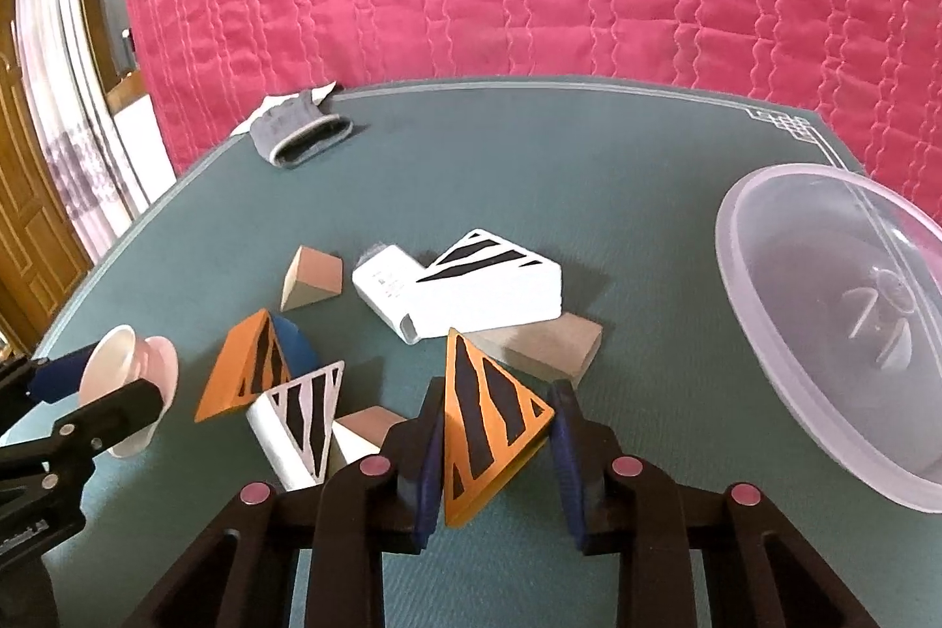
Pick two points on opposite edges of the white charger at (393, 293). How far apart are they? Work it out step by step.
True size ≈ 3.0 cm
Edges: (375, 312), (422, 266)
Apparent size = sqrt((422 - 375)^2 + (312 - 266)^2) = 66 px
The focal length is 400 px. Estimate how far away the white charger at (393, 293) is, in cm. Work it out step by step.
Depth = focal length * true size / apparent size = 400 * 3.0 / 66 = 18.2 cm
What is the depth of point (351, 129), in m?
0.374
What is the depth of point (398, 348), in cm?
17.8
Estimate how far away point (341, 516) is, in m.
0.060
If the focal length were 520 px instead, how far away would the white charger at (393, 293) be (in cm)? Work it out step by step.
Depth = focal length * true size / apparent size = 520 * 3.0 / 66 = 23.6 cm
